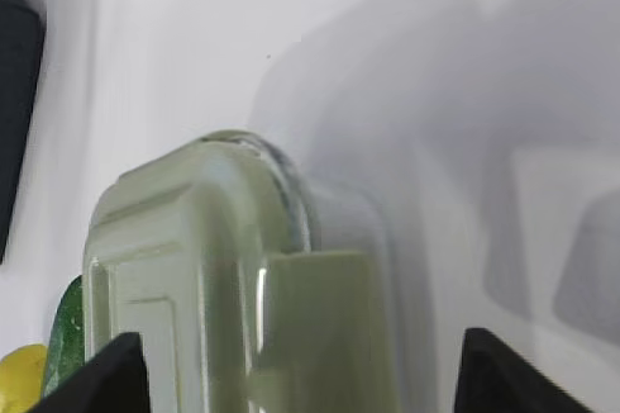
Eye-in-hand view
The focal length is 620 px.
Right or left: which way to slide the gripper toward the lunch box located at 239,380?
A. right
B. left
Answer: B.
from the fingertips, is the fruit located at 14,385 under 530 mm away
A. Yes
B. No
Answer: A.
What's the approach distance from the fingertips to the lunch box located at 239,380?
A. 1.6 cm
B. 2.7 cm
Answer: A.
